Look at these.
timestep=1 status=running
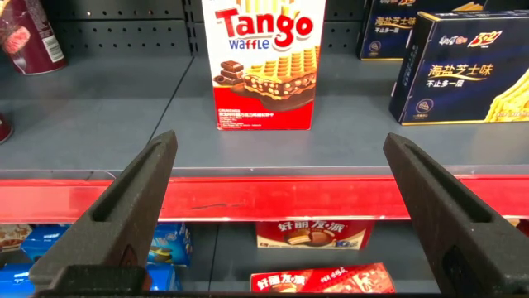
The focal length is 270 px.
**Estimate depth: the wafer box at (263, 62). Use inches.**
about 9.2 inches

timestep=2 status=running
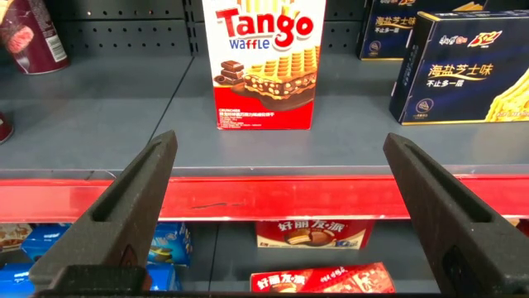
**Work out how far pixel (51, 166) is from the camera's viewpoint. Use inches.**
about 9.5 inches

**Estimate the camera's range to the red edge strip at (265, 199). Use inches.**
about 9.2 inches

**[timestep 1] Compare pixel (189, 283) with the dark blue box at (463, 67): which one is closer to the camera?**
the dark blue box at (463, 67)

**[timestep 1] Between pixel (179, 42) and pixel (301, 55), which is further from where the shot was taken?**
pixel (179, 42)

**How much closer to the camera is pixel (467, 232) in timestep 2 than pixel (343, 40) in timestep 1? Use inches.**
15.2 inches

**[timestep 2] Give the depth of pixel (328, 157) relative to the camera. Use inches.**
about 9.6 inches

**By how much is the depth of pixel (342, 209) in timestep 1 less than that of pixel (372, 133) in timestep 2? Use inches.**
1.4 inches

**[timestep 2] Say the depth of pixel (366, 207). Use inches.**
about 9.2 inches

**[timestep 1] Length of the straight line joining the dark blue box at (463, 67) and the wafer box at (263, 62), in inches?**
about 7.2 inches

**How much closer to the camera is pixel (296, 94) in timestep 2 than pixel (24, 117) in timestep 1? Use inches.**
2.2 inches

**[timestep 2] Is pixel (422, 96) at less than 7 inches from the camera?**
no

